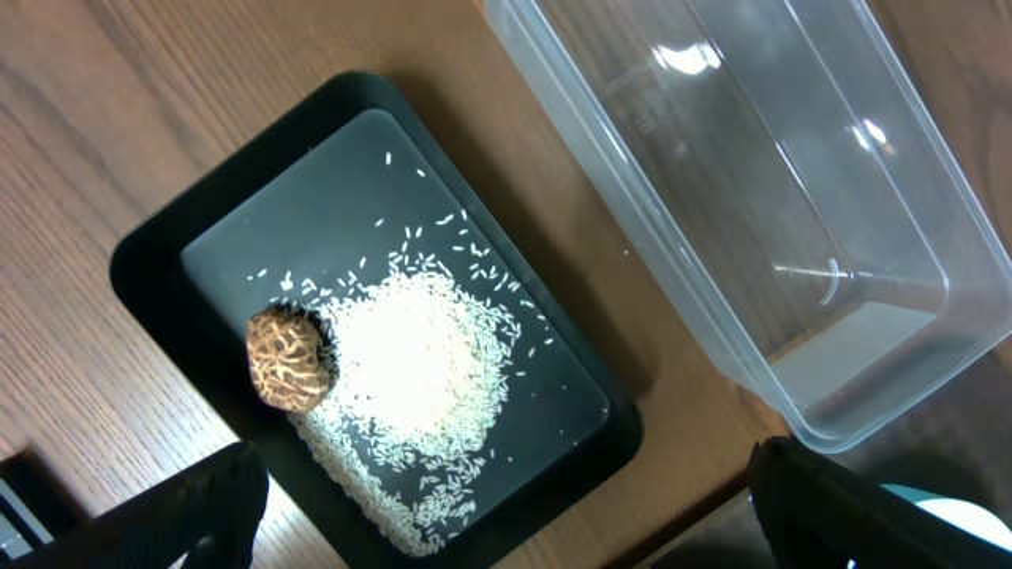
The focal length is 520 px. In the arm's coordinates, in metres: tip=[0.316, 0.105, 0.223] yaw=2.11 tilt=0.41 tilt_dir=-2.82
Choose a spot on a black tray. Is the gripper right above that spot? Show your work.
Black tray: at (223, 234)
Spot straight below the gripper: (473, 318)
Offset right in the image ~ -0.152 m
Offset up in the image ~ 0.051 m
Image right, in the arm's axes = (cos(yaw), sin(yaw)) = (cos(2.11), sin(2.11)) = (-0.513, 0.858)
Image up, in the arm's axes = (-sin(yaw), cos(yaw)) = (-0.858, -0.513)
Move = offset right * image right + offset up * image up = -0.152 * (-0.513, 0.858) + 0.051 * (-0.858, -0.513) = (0.034, -0.157) m
Goal = tip + move = (0.316, 0.105) + (0.034, -0.157) = (0.350, -0.052) m
Distance to move = sqrt(0.034**2 + (-0.157)**2) = 0.161 m
Lined up (within 0.02 m)? 0.161 >= 0.02, so no
